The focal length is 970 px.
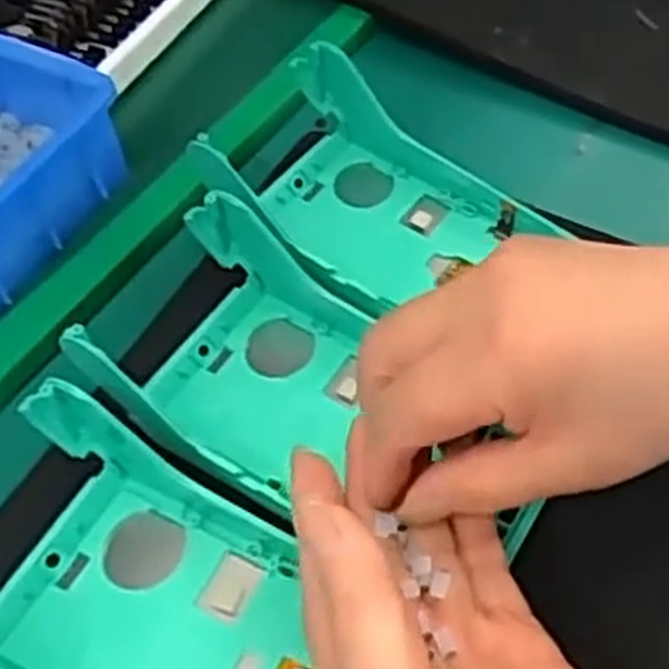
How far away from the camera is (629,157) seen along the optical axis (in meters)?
0.461

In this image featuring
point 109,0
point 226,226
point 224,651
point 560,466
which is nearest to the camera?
point 560,466

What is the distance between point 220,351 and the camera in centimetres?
40.9

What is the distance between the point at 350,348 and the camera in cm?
40.1

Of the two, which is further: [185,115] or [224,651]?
[185,115]

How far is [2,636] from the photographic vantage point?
36.0cm

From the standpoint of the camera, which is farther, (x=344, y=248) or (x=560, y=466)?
(x=344, y=248)

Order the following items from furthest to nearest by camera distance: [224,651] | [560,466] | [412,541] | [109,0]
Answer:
[109,0]
[224,651]
[412,541]
[560,466]

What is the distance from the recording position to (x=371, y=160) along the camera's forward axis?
0.451 metres

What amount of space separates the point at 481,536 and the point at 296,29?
11.99 inches

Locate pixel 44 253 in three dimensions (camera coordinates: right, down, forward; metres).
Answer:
(-0.119, -0.036, 0.435)

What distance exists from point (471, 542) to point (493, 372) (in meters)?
0.073

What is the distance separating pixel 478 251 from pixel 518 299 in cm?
15.4

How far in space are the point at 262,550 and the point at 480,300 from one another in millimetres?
135

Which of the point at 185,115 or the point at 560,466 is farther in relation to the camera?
the point at 185,115

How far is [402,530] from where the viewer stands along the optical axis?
31.5 centimetres

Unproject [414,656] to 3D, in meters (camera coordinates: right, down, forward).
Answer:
(0.020, 0.075, 0.247)

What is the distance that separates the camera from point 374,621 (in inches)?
9.95

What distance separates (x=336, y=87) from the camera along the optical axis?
0.442m

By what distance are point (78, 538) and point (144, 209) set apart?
0.470 feet

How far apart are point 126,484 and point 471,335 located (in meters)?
0.163

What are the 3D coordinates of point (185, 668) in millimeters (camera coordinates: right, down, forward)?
(-44, 104, 347)

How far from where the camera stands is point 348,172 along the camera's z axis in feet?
1.476
